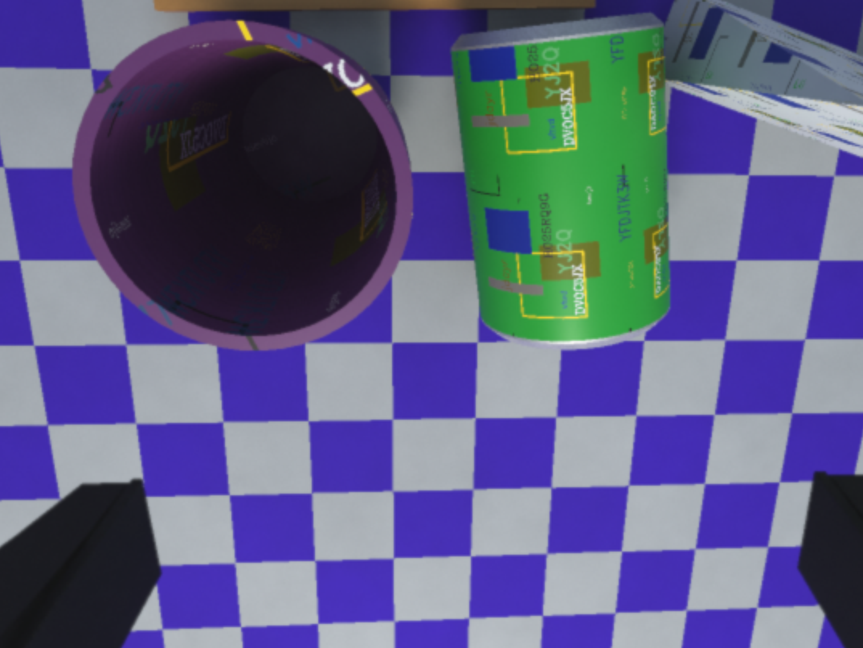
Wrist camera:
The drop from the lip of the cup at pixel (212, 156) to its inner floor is 0.13 meters.
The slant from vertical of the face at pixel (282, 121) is 90°.
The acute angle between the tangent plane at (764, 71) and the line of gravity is 0°.
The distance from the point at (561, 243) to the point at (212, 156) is 0.13 meters.
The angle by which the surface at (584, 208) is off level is 2°.
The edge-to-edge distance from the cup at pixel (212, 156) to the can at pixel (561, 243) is 0.02 meters.
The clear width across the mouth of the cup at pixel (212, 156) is 0.07 meters.
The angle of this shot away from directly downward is 21°.
